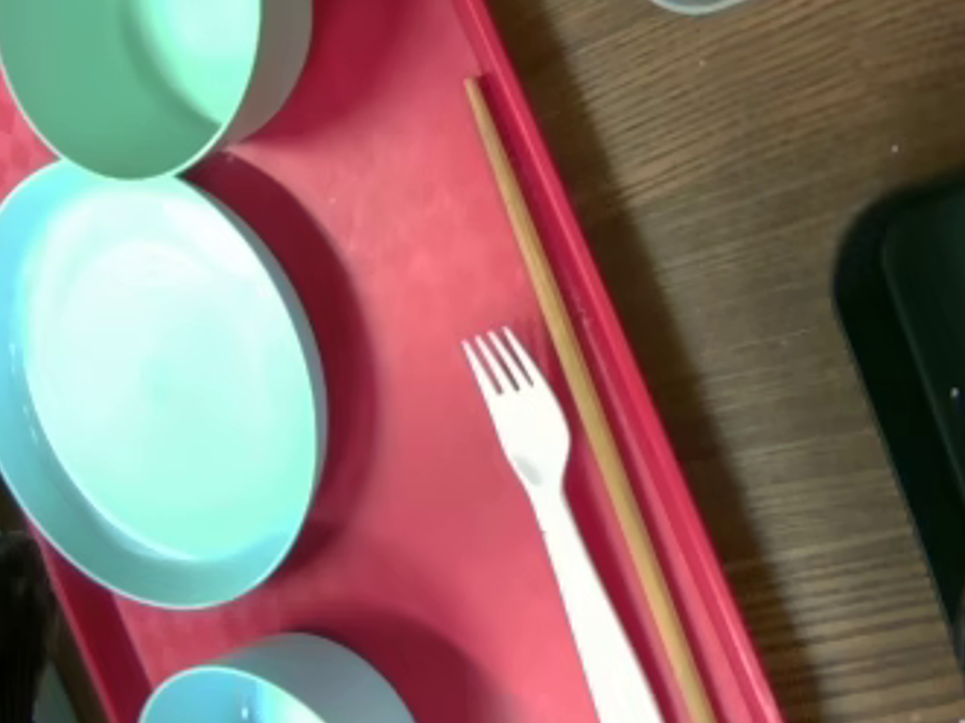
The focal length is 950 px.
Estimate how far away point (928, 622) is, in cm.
27.8
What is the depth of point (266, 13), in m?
0.285
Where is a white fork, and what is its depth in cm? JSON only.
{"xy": [523, 403], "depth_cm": 31.2}
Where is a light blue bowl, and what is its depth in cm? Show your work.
Pixel: (333, 709)
Endpoints: (153, 698), (397, 698)
Size in pixels = 397 - 153 = 244 px
Real size: about 9.4 cm
Distance from the camera = focal length * real size / size in pixels = 950 * 9.4 / 244 = 36.6 cm
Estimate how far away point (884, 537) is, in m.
0.279
